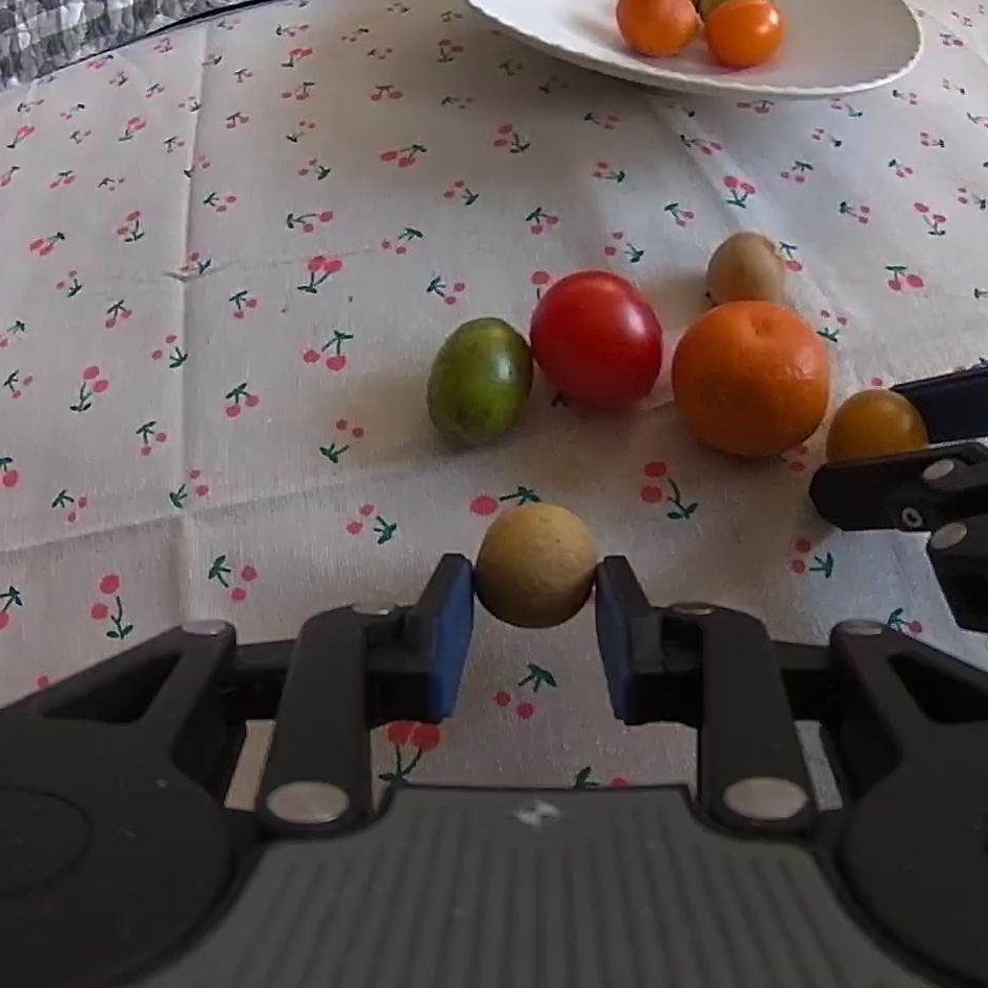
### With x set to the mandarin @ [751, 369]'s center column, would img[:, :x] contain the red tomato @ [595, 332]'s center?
yes

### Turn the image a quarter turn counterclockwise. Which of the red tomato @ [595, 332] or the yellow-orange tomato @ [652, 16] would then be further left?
the yellow-orange tomato

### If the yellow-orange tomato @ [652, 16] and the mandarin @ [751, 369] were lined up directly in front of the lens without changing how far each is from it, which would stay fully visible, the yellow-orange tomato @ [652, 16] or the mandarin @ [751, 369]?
the mandarin

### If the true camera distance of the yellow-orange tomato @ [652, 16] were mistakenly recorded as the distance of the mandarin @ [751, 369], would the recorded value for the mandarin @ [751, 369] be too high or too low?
too high

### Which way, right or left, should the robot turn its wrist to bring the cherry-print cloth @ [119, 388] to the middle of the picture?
left

